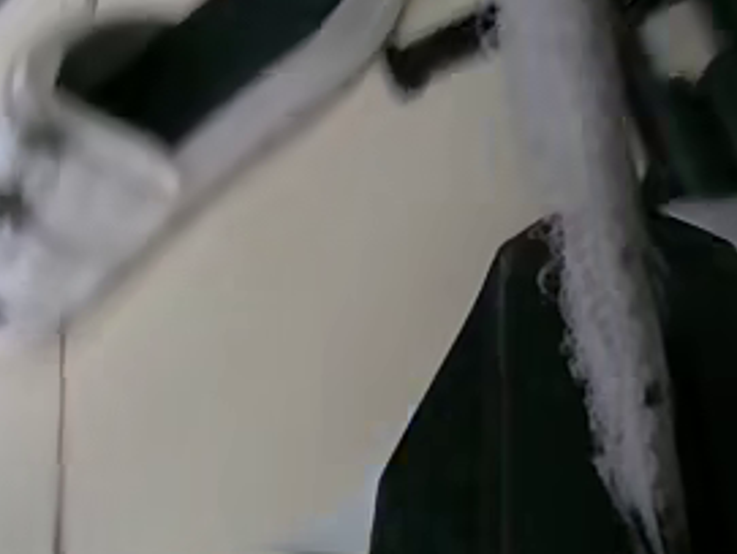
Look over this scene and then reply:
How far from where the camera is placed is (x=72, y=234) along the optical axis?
1.378ft

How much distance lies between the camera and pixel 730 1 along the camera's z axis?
178 mm

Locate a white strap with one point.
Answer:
(577, 1)

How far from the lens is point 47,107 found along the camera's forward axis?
0.40 m

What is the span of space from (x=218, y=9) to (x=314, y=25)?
5.8 centimetres

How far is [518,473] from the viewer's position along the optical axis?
0.06m

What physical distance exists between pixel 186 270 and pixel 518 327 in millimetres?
318

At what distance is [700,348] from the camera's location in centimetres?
6.6

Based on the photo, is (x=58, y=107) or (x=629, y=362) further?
(x=58, y=107)

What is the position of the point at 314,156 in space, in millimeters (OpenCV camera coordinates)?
(-18, -41, 359)

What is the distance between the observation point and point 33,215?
41.0cm

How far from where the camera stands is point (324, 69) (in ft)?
1.23

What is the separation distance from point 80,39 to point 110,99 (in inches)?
1.09

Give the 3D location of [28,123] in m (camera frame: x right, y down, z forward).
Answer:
(-0.121, -0.056, 0.398)

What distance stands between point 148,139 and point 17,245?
0.06m

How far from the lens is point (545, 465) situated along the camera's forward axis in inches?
2.47
